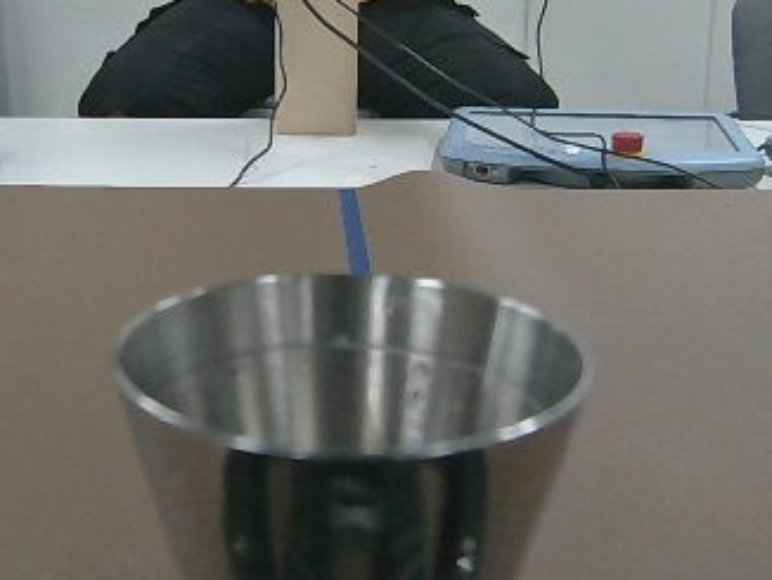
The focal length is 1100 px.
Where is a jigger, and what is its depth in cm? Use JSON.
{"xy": [372, 493], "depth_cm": 17.7}
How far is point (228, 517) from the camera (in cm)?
18.6
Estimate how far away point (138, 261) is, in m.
0.543
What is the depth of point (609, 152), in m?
1.032
